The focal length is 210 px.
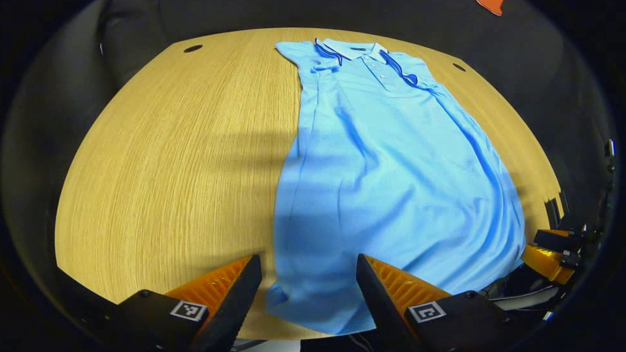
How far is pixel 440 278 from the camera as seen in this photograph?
0.495 feet

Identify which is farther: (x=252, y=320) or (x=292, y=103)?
(x=292, y=103)

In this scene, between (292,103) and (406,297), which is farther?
(292,103)

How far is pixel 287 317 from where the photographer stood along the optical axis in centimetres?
13.5

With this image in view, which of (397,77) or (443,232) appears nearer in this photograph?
(443,232)

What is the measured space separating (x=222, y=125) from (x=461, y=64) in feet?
2.780

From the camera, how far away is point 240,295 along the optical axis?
0.314 feet

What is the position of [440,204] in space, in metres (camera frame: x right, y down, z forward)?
(0.142, 0.036, 0.194)

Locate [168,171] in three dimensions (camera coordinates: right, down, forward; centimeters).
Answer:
(-17.1, -0.6, 20.0)

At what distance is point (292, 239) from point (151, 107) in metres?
0.341

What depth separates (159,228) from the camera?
6.47 inches

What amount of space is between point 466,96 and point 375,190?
16.38 inches

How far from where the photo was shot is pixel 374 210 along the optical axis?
7.44 inches

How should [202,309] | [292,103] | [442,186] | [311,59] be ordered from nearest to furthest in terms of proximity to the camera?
[202,309], [442,186], [292,103], [311,59]

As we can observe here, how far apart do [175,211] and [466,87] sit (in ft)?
2.253

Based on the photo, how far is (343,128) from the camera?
24.5 centimetres

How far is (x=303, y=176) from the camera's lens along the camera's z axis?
205 mm

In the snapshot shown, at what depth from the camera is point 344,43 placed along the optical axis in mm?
411

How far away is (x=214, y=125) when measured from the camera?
241 millimetres

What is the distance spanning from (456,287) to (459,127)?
0.279 metres

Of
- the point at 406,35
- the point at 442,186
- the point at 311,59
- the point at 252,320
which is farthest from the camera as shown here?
the point at 406,35

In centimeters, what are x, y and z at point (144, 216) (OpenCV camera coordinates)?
(-18.8, 5.2, 16.7)

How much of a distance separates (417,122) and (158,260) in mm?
381
